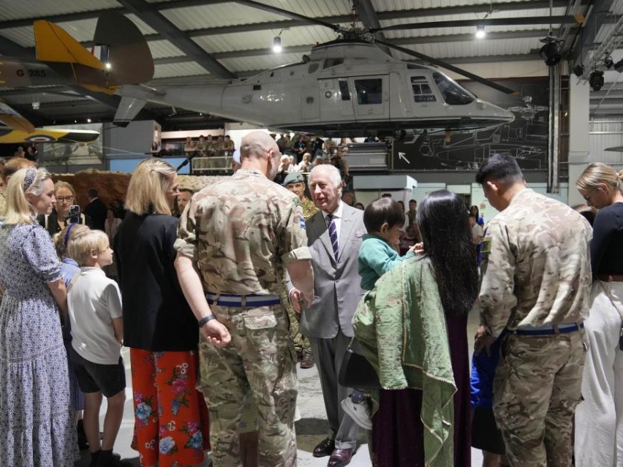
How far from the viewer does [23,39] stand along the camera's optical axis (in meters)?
11.5

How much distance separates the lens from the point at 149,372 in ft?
7.54

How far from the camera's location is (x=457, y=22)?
6.23 m

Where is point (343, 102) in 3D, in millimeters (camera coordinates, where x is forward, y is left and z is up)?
(7286, -497, 2037)

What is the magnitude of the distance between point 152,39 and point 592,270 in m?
11.7

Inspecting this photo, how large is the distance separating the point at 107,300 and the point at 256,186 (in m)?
1.04

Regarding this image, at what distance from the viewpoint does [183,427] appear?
2.22 meters

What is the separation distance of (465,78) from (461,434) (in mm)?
12243

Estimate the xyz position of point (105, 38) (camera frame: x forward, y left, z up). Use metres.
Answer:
(7.59, 3.31, 3.14)

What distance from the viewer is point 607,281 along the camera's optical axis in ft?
7.31

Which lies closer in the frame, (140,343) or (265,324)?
(265,324)

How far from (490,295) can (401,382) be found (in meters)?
0.49

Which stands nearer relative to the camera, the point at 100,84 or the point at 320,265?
the point at 320,265

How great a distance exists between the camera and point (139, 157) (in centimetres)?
1104

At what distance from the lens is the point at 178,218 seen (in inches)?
91.1

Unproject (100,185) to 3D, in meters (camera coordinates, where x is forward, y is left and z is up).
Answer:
(8.81, 3.94, 0.90)

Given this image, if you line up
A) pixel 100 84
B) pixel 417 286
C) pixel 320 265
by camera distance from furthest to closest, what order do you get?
pixel 100 84
pixel 320 265
pixel 417 286

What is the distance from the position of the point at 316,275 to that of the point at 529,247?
131 cm

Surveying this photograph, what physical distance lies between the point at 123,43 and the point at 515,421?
25.8 ft

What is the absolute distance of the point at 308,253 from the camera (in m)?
1.87

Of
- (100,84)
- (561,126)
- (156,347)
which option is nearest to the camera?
(156,347)

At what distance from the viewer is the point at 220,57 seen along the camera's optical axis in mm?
12468
